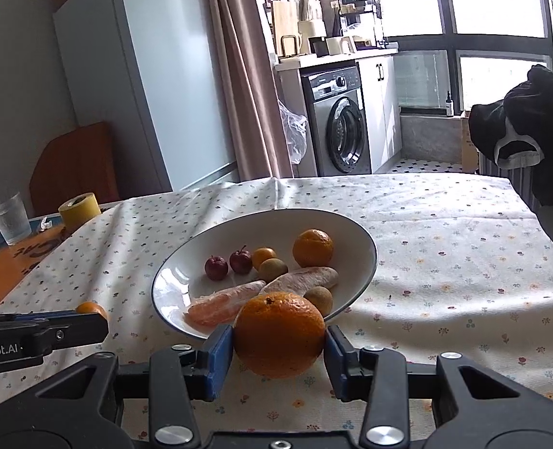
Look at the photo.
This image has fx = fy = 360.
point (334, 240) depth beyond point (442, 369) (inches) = 10.9
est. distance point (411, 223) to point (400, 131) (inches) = 101.1
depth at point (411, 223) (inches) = 15.9
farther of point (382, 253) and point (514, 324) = point (382, 253)
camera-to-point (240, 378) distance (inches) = 9.8
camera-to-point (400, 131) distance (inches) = 106.8
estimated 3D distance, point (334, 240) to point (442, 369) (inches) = 10.9
